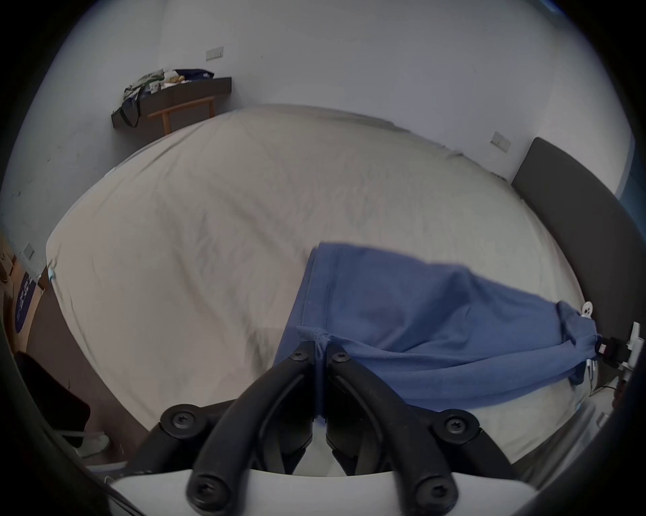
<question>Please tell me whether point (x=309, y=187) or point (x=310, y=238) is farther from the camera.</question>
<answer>point (x=309, y=187)</answer>
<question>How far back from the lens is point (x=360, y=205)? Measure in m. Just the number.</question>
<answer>0.295</answer>
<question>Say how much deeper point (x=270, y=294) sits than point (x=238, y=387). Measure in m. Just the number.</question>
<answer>0.057</answer>
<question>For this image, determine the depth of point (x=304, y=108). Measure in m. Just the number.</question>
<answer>0.951</answer>
